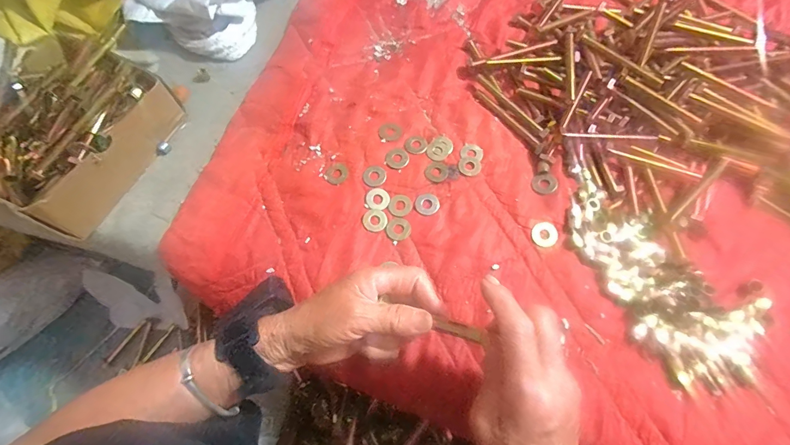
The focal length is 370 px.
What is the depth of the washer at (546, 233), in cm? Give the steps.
Opposite edges: (530, 235), (558, 235)
Real size ≈ 2.9 cm
Size in the image = 558 − 530 = 28 px
Distance from the camera = focal length × real size / size in the image = 370 × 2.9 / 28 = 38.3 cm
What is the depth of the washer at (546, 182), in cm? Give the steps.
Opposite edges: (531, 183), (558, 183)
Real size ≈ 2.9 cm
Size in the image = 558 − 531 = 27 px
Distance from the camera = focal length × real size / size in the image = 370 × 2.9 / 27 = 39.7 cm
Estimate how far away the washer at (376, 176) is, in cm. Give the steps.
Opposite edges: (362, 176), (386, 176)
Real size ≈ 2.6 cm
Size in the image = 386 − 362 = 24 px
Distance from the camera = focal length × real size / size in the image = 370 × 2.6 / 24 = 40.1 cm
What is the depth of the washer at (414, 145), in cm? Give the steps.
Opposite edges: (403, 145), (427, 145)
Real size ≈ 2.6 cm
Size in the image = 427 − 403 = 24 px
Distance from the camera = focal length × real size / size in the image = 370 × 2.6 / 24 = 40.1 cm
